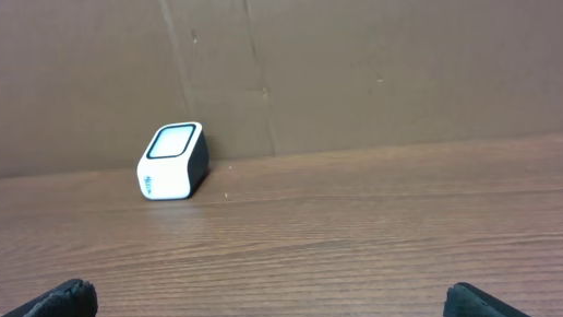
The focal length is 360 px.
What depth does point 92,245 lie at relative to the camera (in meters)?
0.480

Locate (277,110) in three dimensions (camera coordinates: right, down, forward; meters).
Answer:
(-0.007, -0.083, 0.624)

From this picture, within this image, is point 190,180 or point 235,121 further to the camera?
point 235,121

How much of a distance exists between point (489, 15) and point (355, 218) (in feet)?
1.131

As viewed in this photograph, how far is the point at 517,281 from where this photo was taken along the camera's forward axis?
12.14 inches

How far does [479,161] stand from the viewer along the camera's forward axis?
1.681ft

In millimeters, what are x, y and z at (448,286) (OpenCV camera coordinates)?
(151, 116, 315)

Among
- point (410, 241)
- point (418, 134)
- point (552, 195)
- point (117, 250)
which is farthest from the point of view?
point (418, 134)

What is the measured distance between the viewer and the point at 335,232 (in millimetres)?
417

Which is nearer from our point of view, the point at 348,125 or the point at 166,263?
the point at 166,263

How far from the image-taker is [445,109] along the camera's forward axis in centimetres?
56.7

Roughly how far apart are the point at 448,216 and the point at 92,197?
0.577 metres

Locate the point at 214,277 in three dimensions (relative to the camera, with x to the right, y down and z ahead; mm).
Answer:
(-73, 129, 380)

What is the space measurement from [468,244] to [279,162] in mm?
340

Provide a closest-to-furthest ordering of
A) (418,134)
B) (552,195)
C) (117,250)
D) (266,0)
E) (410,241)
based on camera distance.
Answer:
1. (410,241)
2. (552,195)
3. (117,250)
4. (266,0)
5. (418,134)

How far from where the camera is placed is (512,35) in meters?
0.506

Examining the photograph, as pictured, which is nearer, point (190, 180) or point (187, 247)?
point (187, 247)

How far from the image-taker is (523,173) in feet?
1.520

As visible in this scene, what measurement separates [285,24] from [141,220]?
1.220 feet

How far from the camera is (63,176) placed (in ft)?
2.486

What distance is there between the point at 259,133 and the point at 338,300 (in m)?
0.383

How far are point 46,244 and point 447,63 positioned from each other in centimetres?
65.2

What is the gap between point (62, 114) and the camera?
729 millimetres
